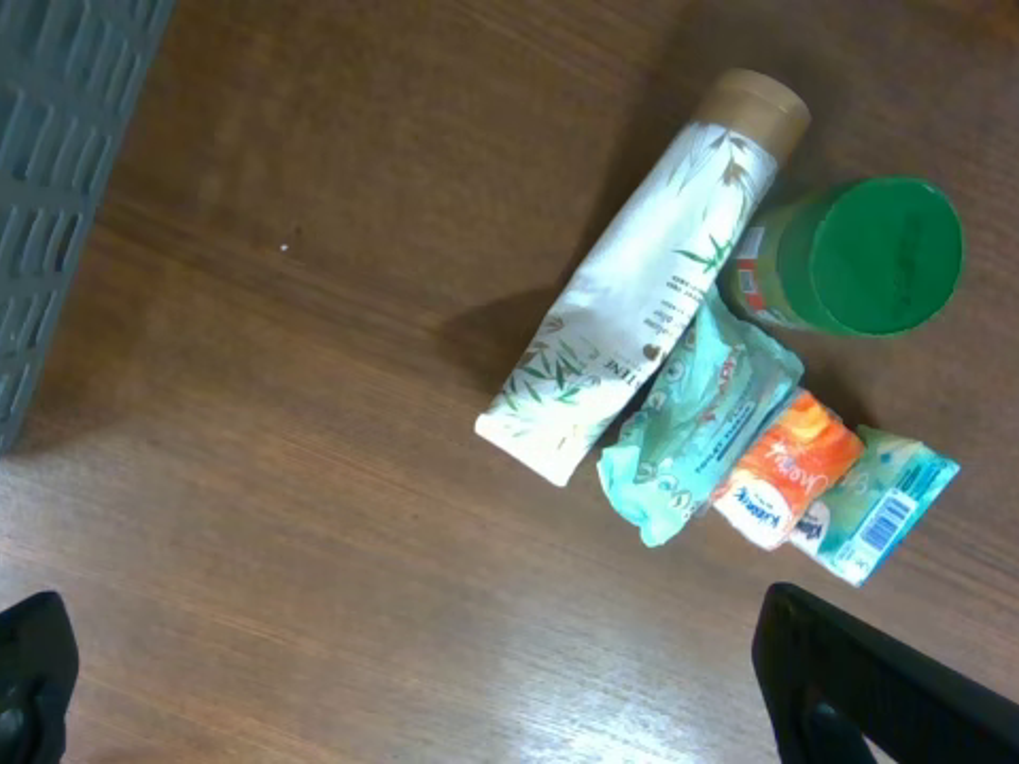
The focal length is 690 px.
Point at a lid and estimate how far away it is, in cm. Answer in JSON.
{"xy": [888, 242], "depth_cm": 27.9}
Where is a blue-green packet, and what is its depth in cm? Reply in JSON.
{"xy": [854, 527], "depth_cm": 33.4}
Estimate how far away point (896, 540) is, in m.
0.331
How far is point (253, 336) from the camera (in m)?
0.360
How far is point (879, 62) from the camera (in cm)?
35.0
